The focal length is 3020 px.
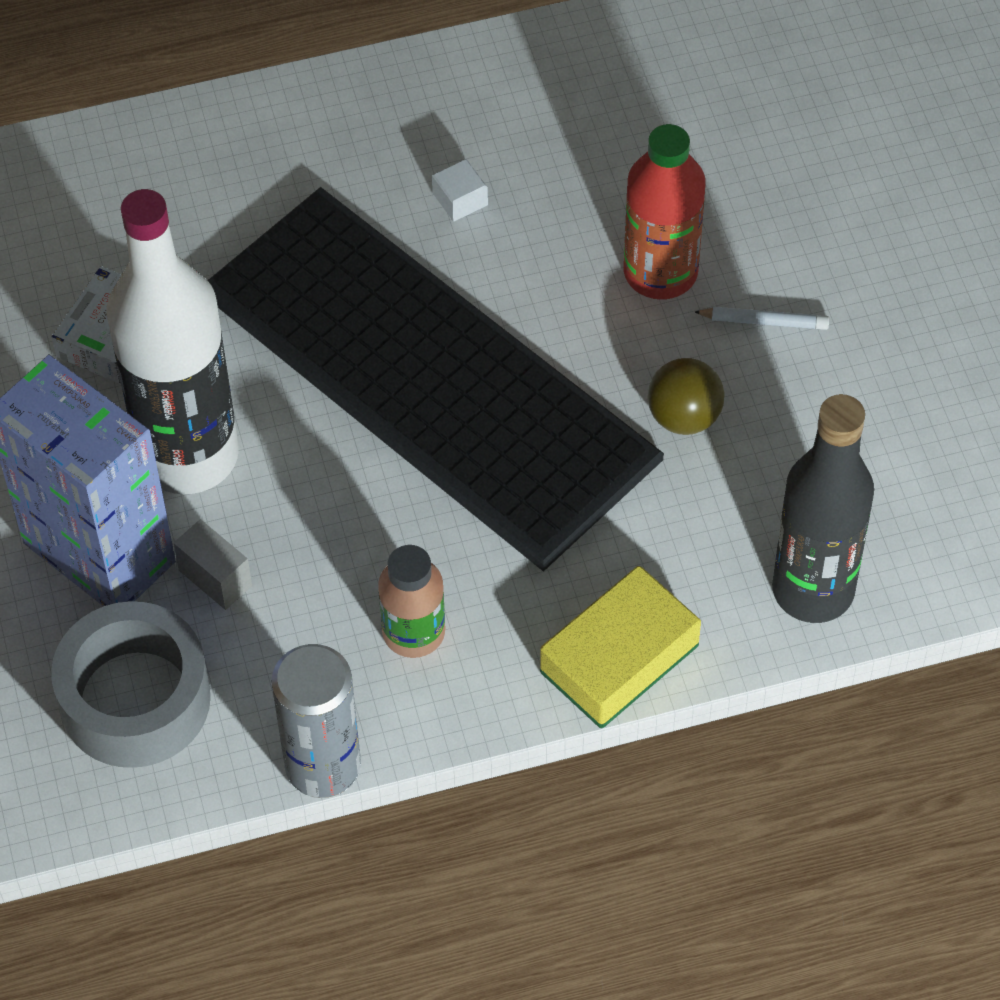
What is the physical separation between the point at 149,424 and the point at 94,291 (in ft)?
0.59

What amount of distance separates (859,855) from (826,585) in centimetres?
96.4

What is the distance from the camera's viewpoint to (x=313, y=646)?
6.575ft

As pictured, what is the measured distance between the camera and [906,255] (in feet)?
7.64

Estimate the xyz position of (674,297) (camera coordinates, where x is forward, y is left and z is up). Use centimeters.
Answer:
(231.0, -13.3, 15.5)

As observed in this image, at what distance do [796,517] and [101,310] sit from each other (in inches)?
22.32

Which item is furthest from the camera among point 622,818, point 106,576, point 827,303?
point 622,818

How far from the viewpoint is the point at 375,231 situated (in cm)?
232.7

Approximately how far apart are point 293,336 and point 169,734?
0.35m

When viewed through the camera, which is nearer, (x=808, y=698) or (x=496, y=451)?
(x=496, y=451)

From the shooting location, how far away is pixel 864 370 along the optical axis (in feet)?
7.46

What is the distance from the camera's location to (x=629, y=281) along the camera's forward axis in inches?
91.07

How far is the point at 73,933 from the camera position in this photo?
2987mm

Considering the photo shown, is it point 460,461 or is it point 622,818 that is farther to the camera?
point 622,818

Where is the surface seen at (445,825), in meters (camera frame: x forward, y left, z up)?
(3.044, 0.055, -0.328)

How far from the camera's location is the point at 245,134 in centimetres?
239.5

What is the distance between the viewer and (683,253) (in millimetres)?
2264

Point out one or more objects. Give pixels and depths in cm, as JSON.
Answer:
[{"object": "can", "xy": [317, 720], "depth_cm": 199.0}, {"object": "bottle", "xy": [825, 518], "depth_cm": 204.2}]
